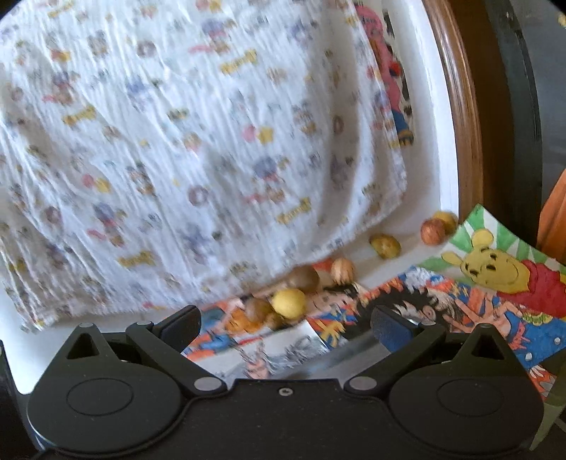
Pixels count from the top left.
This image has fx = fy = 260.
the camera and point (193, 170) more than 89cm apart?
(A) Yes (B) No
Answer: B
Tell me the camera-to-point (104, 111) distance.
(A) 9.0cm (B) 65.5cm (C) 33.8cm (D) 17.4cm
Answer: C
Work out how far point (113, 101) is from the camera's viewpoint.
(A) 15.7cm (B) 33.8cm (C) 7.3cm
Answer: B
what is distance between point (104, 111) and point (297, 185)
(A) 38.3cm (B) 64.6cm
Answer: A
